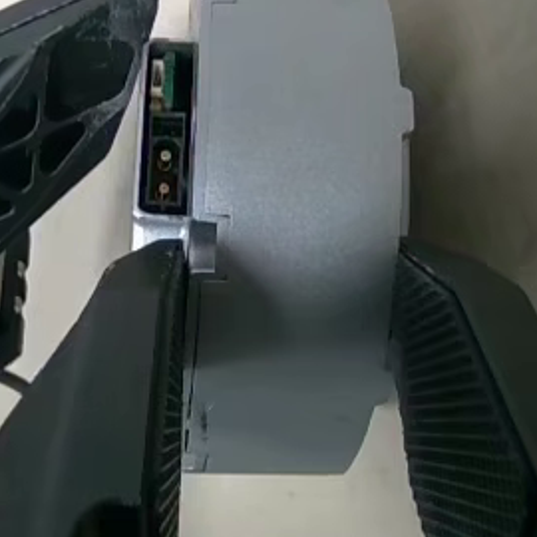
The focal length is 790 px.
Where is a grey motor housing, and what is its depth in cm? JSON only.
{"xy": [293, 191], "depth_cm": 9.0}
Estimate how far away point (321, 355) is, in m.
0.091
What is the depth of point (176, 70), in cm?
10.8
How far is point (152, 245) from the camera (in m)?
0.090
